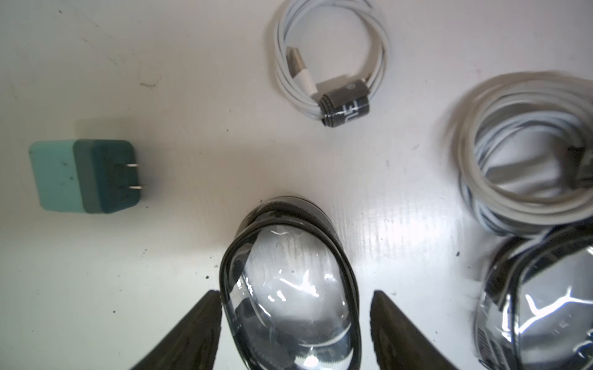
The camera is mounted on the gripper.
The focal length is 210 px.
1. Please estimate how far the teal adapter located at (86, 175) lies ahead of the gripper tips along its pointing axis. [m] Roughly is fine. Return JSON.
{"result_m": 0.04}
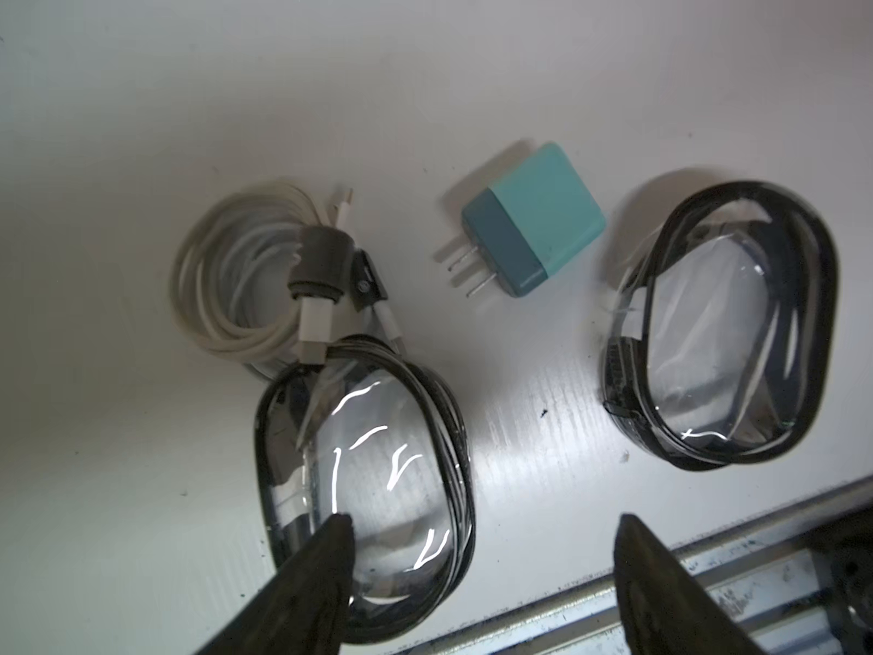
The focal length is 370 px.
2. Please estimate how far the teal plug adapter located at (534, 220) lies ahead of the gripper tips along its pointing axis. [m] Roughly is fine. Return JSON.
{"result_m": 0.08}
